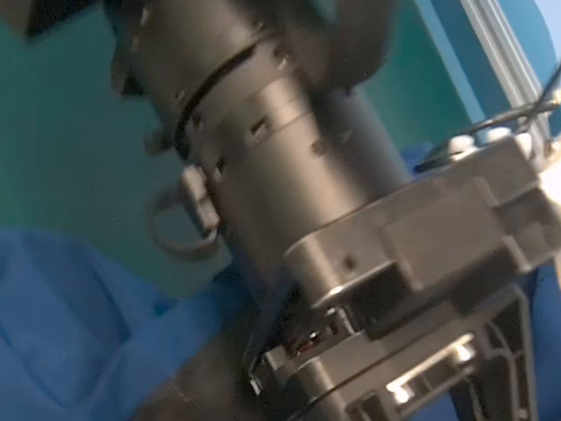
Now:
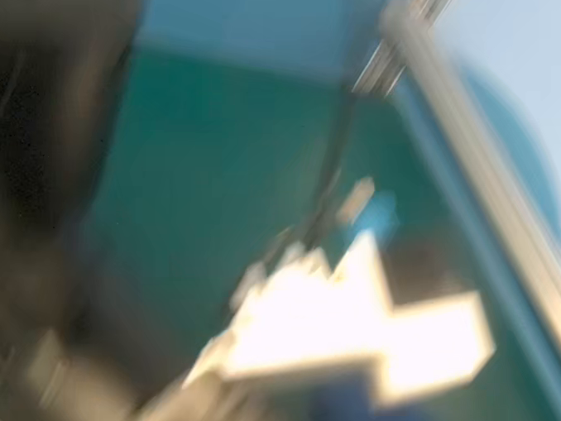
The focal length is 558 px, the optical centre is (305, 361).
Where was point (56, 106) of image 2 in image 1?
moved
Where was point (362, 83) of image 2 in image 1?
out of view
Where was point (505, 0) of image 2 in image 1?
out of view
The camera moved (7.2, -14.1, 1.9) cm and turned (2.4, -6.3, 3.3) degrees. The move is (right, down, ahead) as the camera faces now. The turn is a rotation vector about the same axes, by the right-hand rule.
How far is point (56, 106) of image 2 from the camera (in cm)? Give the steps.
In image 1: it moved, so can't triangulate
Depth ≈ 11.3 cm
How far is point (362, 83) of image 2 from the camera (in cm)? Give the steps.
In image 1: out of view, so can't triangulate
Depth ≈ 72.7 cm
